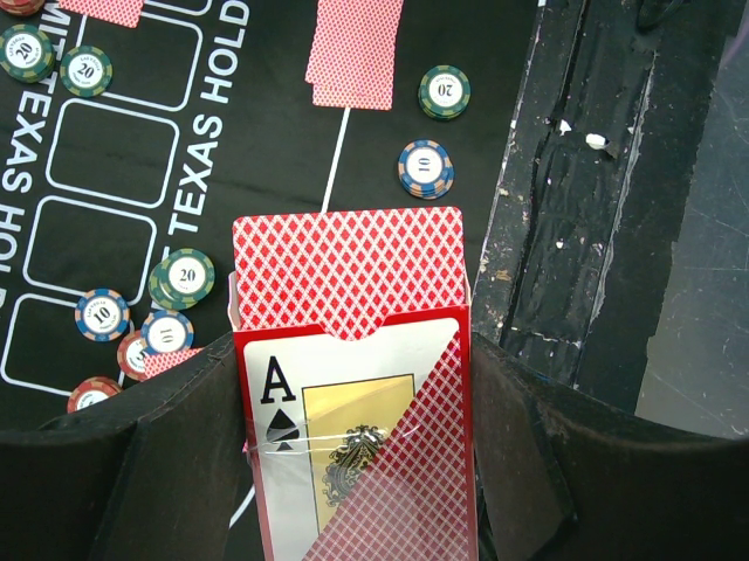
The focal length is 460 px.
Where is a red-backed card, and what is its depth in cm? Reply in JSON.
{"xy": [349, 304], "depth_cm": 12.5}
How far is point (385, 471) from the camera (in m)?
0.13
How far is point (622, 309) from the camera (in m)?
0.38
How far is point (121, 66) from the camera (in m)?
0.36
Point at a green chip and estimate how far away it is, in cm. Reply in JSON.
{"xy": [87, 70], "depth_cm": 35.4}
